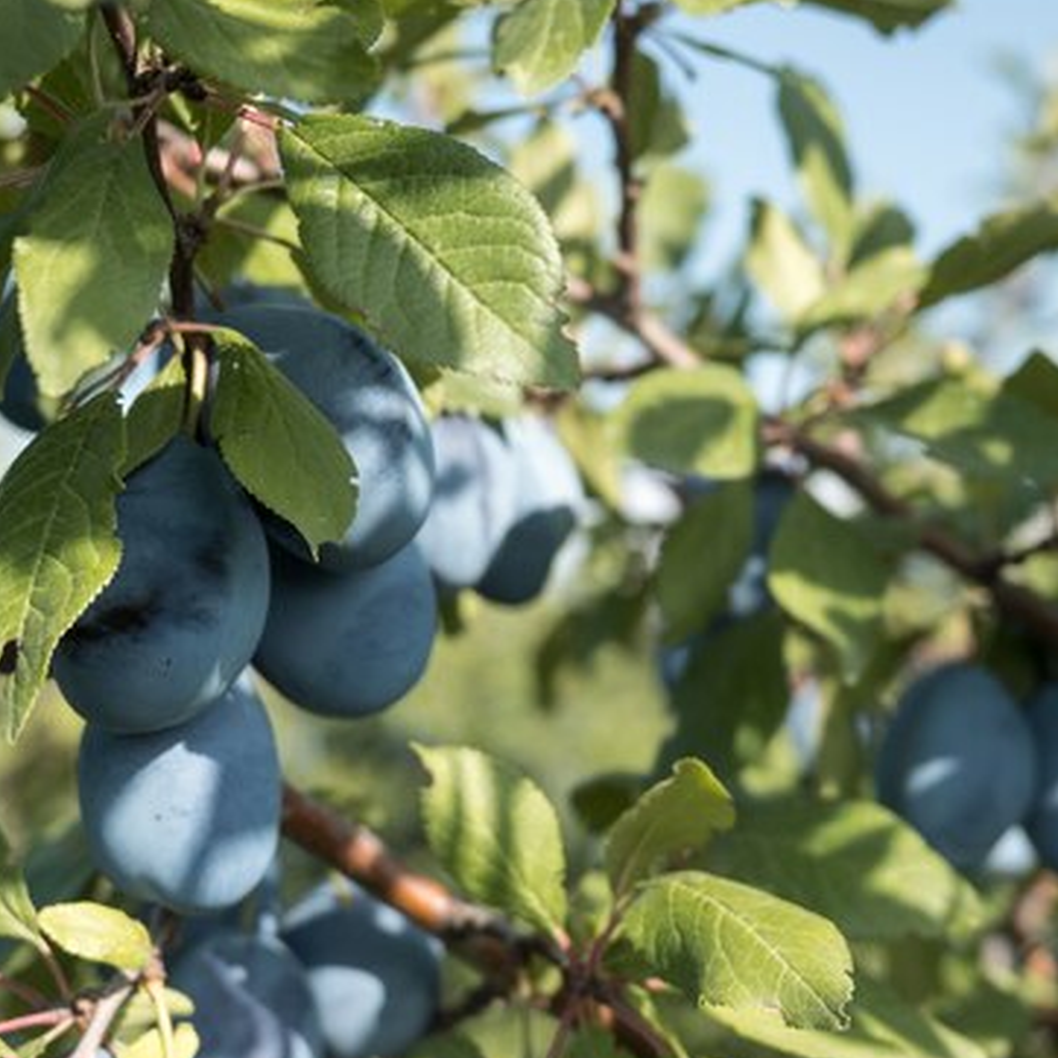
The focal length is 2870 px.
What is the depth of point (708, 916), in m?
0.48
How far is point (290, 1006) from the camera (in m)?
0.56
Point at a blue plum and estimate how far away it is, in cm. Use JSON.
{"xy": [170, 597], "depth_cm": 45.3}
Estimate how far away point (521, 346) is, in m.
0.42
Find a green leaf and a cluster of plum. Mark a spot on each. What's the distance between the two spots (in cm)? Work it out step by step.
Green leaf: at (42, 550), depth ~ 43.4 cm
Cluster of plum: at (1021, 775), depth ~ 67.3 cm
Gap in the image plane ~ 19.5 cm
Depth gap = 67.3 - 43.4 = 23.9 cm
Distance = sqrt(gap in the image plane**2 + depth gap**2) = sqrt(19.5**2 + 23.9**2) = 30.8 cm
